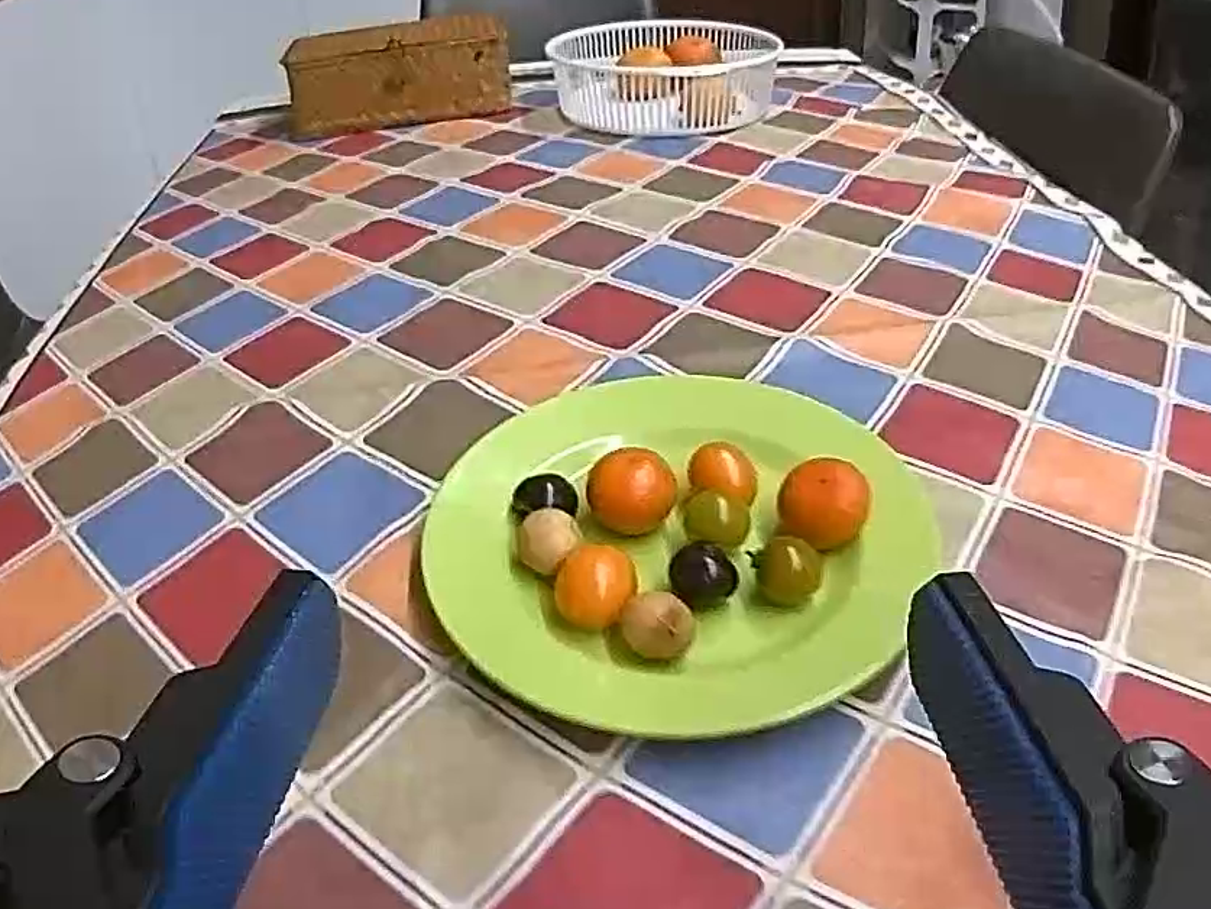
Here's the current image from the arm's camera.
nearer to lens (the green plate / the wicker box): green plate
the green plate width (cm): 21.8
shallower of the white basket and the green fruit at (709,517): green fruit
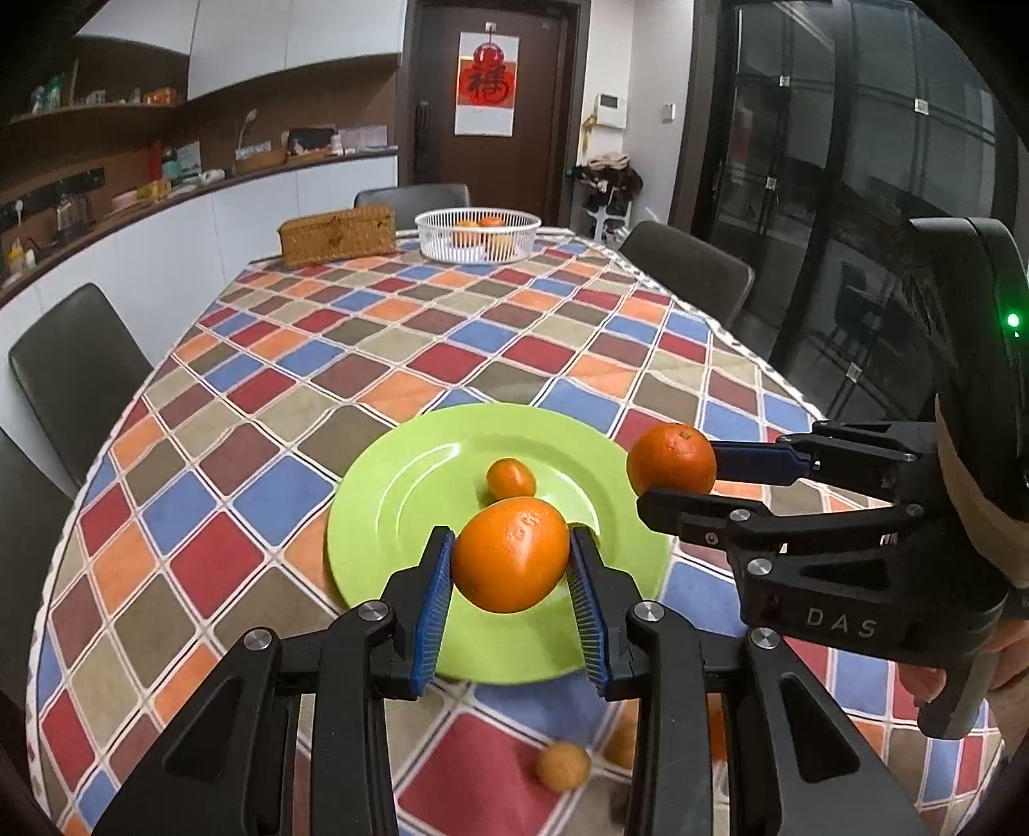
nearer to lens (the small orange fruit at (509,555) / the white basket): small orange fruit
the small orange fruit at (509,555) width (cm): 3.6
shallower of the wicker box at (348,233) and the green plate: green plate
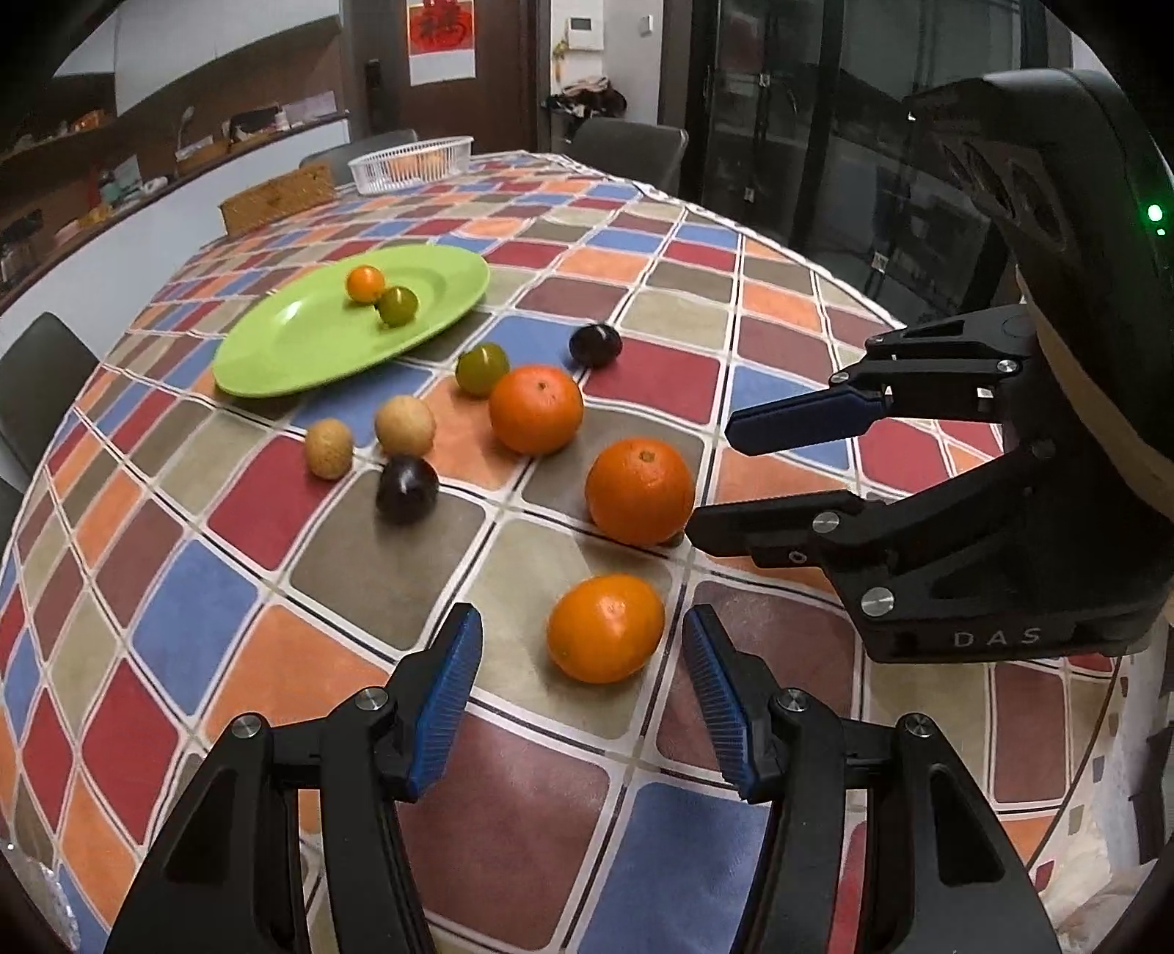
nearer to lens (the small orange fruit at (605,627) / the white basket): small orange fruit
shallower of the green plate and the wicker box at (299,190): green plate
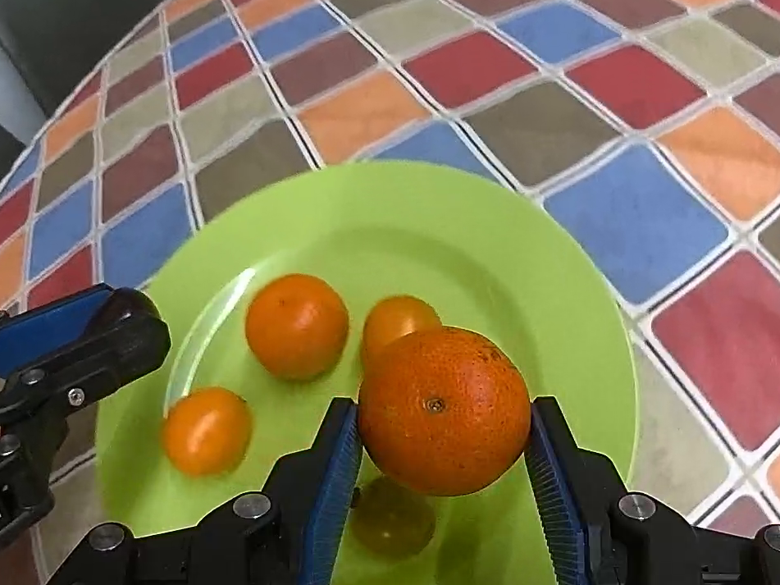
nearer to lens (the large orange at (442,403) / the green plate): large orange
